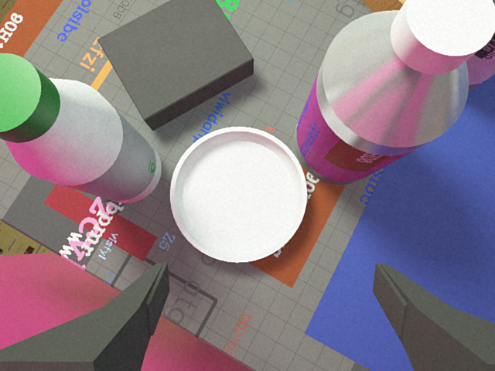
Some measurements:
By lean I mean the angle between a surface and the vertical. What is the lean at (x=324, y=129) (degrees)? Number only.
0
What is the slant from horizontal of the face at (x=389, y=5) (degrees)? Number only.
90
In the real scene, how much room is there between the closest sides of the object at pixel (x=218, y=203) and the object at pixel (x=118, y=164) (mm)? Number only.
13
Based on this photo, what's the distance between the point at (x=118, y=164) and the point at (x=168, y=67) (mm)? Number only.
96
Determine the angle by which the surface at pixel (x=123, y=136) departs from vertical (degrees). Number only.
0
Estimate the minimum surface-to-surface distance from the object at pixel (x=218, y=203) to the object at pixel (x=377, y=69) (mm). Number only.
5
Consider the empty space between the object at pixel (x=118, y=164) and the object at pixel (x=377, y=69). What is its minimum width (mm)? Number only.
100
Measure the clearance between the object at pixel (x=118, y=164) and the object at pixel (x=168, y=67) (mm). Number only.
9
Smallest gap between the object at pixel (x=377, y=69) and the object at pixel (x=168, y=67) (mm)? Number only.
49
